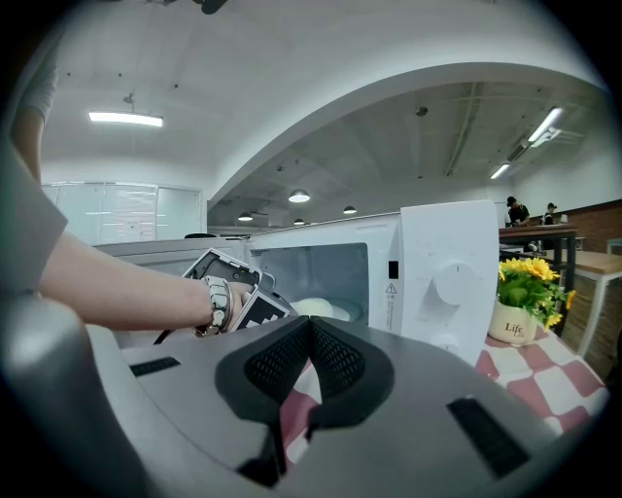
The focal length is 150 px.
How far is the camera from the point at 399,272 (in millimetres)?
159

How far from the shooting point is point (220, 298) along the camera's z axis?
0.425 feet

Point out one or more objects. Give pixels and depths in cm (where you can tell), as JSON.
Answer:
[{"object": "microwave", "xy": [447, 273], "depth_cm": 10.5}, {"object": "flower pot", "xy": [525, 302]}]

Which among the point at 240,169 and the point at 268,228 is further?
the point at 268,228

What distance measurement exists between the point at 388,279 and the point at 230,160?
2.84 meters

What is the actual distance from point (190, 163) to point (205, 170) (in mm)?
372

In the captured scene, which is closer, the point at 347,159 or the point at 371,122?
the point at 371,122

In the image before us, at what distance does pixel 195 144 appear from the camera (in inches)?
92.75

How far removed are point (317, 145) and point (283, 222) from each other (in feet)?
12.21

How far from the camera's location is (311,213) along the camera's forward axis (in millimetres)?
6023

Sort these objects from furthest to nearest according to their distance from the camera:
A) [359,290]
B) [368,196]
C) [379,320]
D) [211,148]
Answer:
[368,196]
[211,148]
[359,290]
[379,320]

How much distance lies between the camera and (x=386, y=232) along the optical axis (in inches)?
6.60

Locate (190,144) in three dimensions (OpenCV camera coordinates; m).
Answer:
(-2.709, -2.284, 2.296)

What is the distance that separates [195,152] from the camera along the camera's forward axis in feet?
8.05

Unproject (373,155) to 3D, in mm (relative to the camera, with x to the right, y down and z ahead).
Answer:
(1443, -2159, 2971)

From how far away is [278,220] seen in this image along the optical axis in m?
5.87

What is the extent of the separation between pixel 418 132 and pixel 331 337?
3646 millimetres

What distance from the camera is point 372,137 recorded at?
241.3 cm
